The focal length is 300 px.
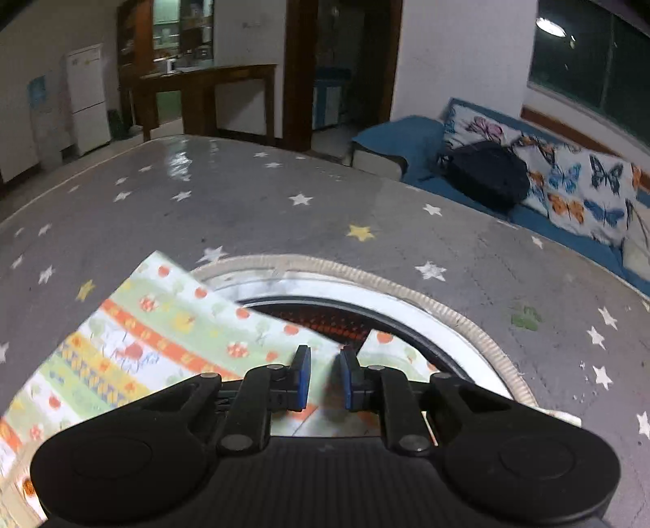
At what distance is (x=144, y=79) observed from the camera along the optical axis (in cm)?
155.7

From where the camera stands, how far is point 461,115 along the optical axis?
4.113ft

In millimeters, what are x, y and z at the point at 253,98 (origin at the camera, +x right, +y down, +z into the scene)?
(-564, -1468, 2028)

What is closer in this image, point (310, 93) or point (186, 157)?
point (186, 157)

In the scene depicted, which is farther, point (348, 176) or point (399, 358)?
point (348, 176)

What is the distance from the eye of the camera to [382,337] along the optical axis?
16.6 cm

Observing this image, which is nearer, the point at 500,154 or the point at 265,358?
the point at 265,358

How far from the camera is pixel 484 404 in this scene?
0.070m

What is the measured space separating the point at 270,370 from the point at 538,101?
2.307m

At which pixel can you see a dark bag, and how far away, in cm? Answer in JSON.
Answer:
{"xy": [488, 175], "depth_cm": 103.2}

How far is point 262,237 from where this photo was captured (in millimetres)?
247

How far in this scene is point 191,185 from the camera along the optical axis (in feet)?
1.057

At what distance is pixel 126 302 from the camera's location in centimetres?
17.7

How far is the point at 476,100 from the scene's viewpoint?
131.4cm

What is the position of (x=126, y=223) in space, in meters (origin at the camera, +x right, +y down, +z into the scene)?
(-0.202, -0.062, 0.258)

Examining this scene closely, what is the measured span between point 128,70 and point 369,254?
471.8 centimetres

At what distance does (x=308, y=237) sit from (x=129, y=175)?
1.035 ft

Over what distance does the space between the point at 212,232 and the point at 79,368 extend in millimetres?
159
